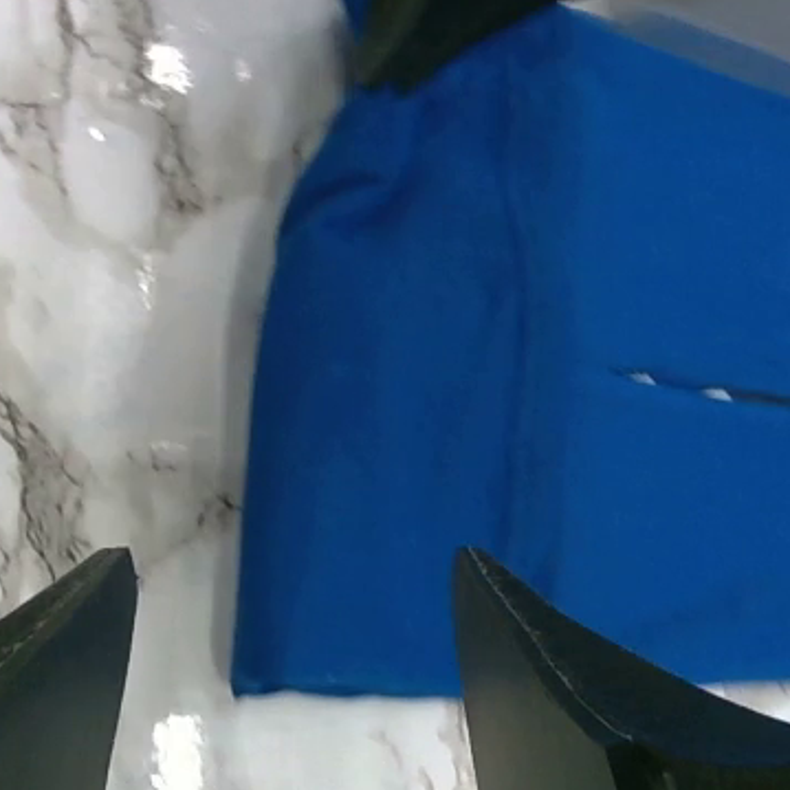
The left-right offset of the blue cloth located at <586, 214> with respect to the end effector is 95mm right.
